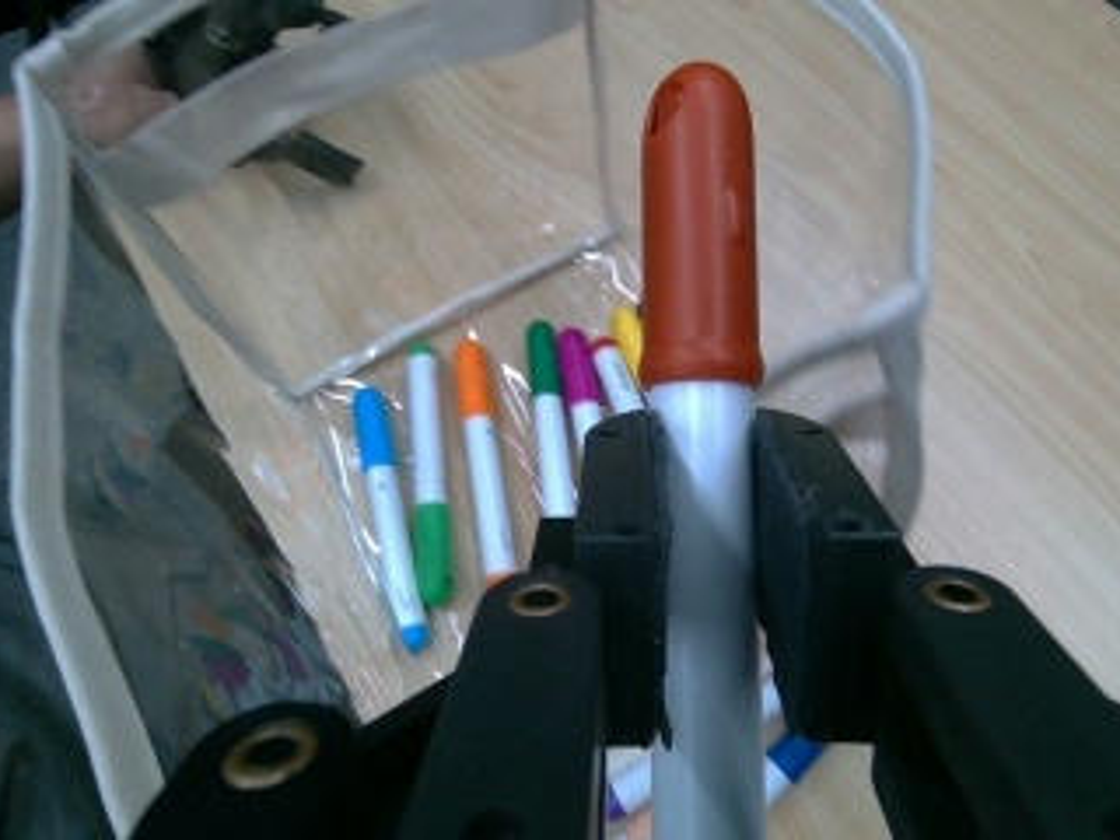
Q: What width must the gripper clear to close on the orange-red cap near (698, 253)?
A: 0.019 m
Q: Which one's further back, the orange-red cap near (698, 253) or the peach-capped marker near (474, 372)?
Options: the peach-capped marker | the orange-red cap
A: the peach-capped marker
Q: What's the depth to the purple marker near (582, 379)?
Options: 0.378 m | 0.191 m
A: 0.378 m
